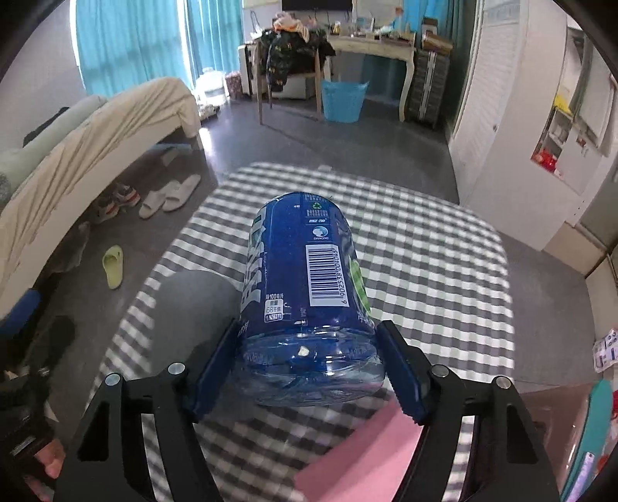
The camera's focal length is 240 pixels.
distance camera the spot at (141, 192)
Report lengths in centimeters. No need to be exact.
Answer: Around 116 cm
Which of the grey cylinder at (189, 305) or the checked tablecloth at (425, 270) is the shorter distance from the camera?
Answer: The grey cylinder
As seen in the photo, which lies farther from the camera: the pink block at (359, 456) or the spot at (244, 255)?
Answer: The spot at (244, 255)
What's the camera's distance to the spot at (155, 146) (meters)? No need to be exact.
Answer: Around 1.41 m
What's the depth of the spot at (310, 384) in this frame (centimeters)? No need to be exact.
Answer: Around 9 cm
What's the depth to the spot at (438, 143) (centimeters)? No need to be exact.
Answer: Around 149 cm
